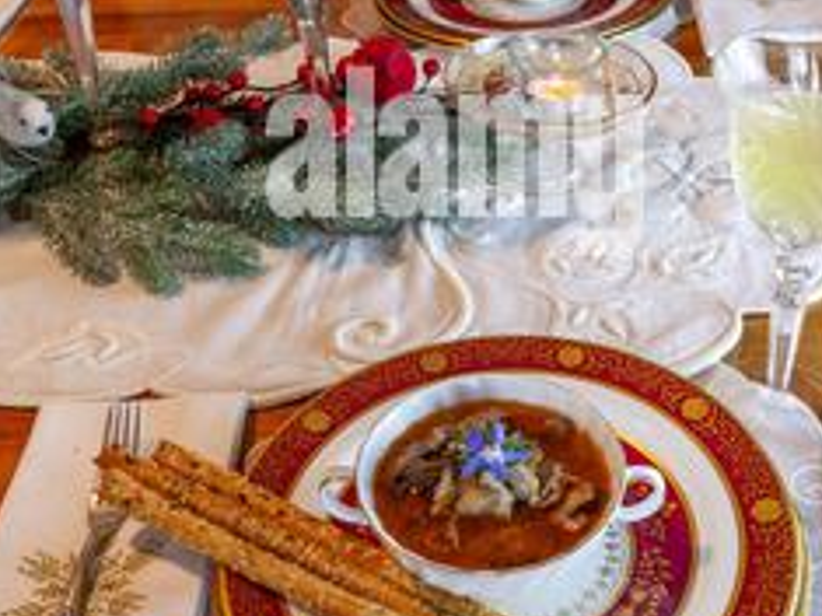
How wide do my fingers need to spread to hold the white teacup @ <501, 582>? No need to be exact.
Approximately 11 centimeters.

What's the depth of the silver fork in this frame? No need to be exact.
It's roughly 102 centimeters from the lens.

Give me the depth of the white teacup @ <501, 582>. No need to be exact.
It's roughly 95 centimeters from the lens.

Next: overall length of the white teacup @ <501, 582>. No need to be exact.
I'd put the white teacup @ <501, 582> at 16 centimeters.

